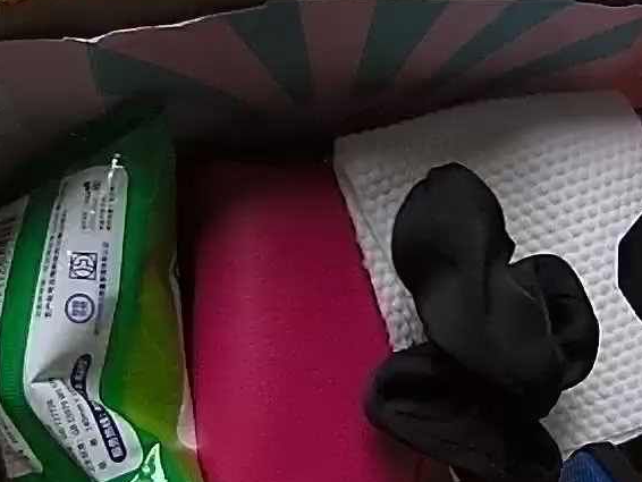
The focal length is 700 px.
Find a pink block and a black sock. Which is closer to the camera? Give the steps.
Pink block: at (297, 347), depth ≈ 17.6 cm
Black sock: at (484, 336), depth ≈ 15.3 cm
Comparison: 15.3 < 17.6
Closer to the camera: black sock
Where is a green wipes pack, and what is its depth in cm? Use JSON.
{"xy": [91, 336], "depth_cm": 15.8}
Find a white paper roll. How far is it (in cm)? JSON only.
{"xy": [541, 200], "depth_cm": 18.5}
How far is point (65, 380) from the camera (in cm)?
15.8
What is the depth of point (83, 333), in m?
0.156
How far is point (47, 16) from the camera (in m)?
0.134
